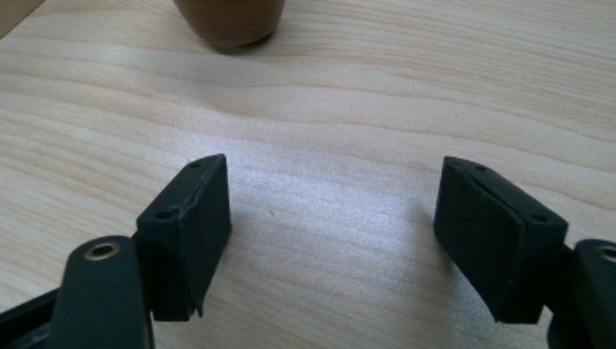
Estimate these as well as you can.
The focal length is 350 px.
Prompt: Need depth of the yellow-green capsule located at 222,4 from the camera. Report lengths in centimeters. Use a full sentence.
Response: Relative to the camera, the yellow-green capsule located at 222,4 sits at a depth of 10.7 centimeters.

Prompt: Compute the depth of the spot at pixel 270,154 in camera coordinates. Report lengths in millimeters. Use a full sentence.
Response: The camera sees the spot at pixel 270,154 at a depth of 118 millimeters.

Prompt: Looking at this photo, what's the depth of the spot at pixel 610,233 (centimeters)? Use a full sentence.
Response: The distance between the lens and the spot at pixel 610,233 is 10.7 centimeters.

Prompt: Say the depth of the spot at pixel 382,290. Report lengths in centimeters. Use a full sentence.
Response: From the lens, the spot at pixel 382,290 is about 9.8 centimeters away.

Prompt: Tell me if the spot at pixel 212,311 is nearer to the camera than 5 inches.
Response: yes

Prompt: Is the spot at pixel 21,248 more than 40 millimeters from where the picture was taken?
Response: yes

